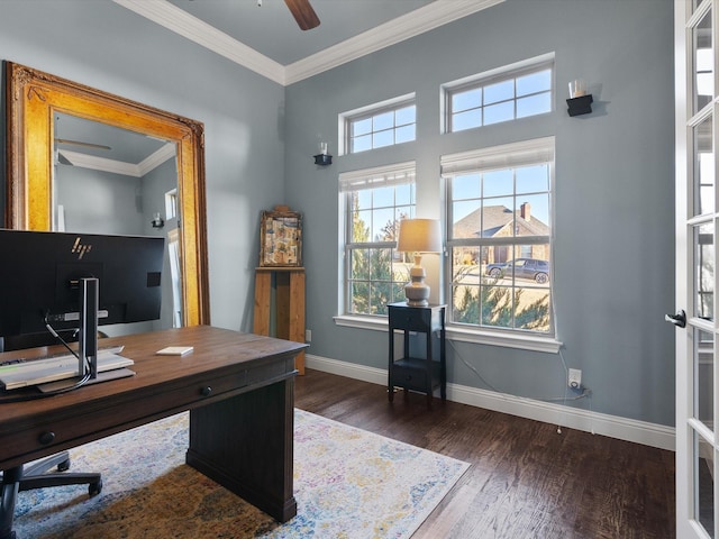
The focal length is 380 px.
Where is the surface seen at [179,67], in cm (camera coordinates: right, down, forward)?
(-161, -181, 339)

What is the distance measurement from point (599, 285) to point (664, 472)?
1.12 m

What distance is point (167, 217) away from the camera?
129 inches

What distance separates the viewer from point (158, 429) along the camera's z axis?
259 centimetres

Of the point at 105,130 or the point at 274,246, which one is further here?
the point at 274,246

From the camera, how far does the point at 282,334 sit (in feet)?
13.8

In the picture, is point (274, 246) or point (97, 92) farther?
point (274, 246)

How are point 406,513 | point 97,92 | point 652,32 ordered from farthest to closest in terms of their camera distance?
point 97,92, point 652,32, point 406,513

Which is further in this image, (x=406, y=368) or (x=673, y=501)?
(x=406, y=368)

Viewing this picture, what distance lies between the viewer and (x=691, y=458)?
144 cm

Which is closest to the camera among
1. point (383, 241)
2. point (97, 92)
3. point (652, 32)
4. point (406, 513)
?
point (406, 513)

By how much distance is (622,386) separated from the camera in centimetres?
249

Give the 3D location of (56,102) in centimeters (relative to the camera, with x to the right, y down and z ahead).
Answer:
(-214, -118, 267)

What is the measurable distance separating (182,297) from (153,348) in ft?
5.98

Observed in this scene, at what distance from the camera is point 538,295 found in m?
2.90

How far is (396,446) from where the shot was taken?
2.38 metres

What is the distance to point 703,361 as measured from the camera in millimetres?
1356

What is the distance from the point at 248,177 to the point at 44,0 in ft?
6.32

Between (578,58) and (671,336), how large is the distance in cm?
195

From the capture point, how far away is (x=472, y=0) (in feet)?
9.91

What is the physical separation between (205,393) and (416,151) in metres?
2.72

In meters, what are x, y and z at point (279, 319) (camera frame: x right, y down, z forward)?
(-0.90, 0.56, 4.25)

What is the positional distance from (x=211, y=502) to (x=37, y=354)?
102cm
